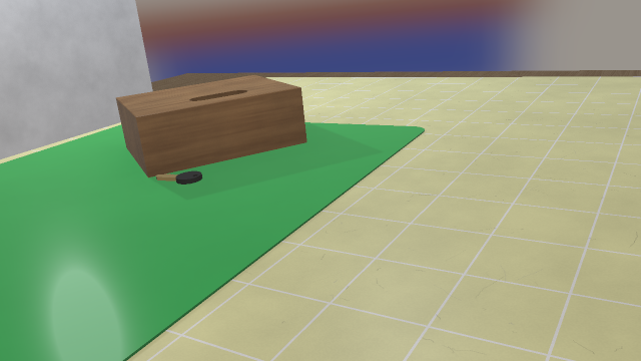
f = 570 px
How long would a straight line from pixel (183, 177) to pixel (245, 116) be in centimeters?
8
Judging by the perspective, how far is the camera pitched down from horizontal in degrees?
19
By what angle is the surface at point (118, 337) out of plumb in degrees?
90
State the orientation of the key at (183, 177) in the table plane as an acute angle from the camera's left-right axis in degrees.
28
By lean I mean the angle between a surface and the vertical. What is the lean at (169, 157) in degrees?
0
